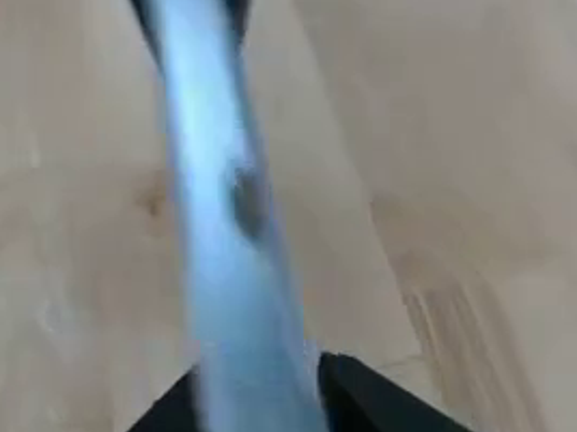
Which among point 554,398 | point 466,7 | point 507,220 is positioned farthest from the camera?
point 466,7

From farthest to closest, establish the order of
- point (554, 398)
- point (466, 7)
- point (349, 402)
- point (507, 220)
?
point (466, 7) > point (507, 220) > point (554, 398) > point (349, 402)

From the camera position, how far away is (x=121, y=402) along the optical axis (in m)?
0.195

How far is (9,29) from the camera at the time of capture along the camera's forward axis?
297 millimetres

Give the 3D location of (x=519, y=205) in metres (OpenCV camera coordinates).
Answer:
(0.071, -0.003, 0.227)

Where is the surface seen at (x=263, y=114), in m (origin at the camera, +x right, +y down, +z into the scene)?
(-0.010, -0.037, 0.257)

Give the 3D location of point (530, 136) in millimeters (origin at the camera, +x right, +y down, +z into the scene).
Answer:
(79, -26, 243)

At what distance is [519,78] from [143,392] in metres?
0.169

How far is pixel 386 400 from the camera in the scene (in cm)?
8.8

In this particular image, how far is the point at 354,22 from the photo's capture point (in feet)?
0.922

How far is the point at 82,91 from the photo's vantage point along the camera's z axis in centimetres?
27.1

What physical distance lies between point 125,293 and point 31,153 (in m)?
0.076

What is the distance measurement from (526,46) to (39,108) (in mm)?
184

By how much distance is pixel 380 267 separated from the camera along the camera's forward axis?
217mm

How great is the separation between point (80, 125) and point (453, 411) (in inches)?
6.54

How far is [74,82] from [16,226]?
0.230ft

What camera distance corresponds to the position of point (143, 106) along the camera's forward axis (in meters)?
0.263

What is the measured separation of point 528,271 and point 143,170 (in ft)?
0.427

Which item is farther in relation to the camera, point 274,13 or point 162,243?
point 274,13

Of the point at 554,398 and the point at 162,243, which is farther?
the point at 162,243

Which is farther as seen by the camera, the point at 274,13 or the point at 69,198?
the point at 274,13

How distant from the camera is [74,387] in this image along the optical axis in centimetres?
19.9

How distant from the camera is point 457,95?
0.255 meters
